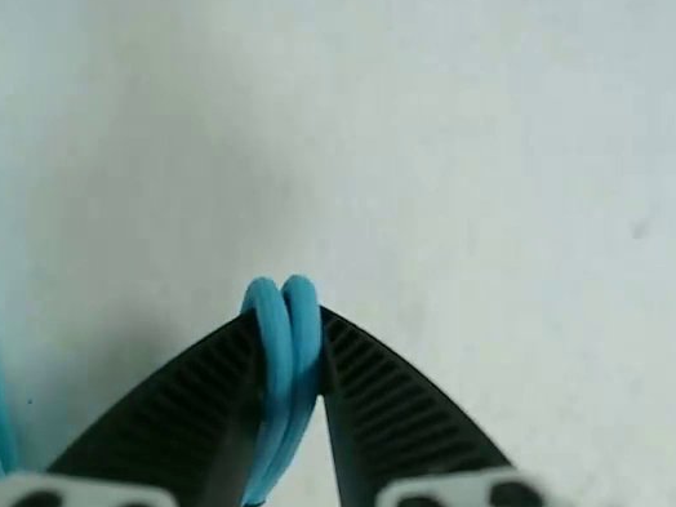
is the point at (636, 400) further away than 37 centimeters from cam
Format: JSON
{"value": false}

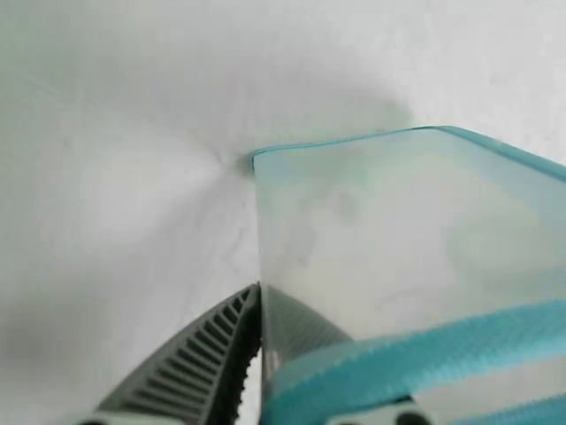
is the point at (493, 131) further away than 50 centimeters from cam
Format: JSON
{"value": false}

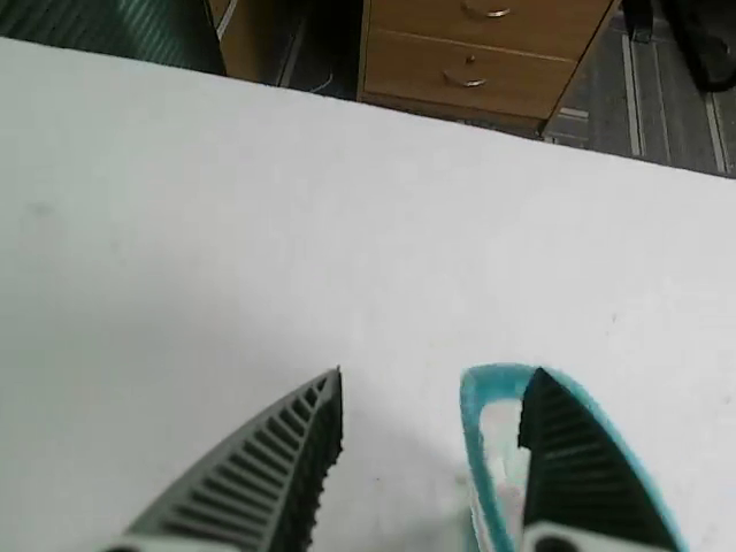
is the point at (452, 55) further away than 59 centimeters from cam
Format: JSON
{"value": true}

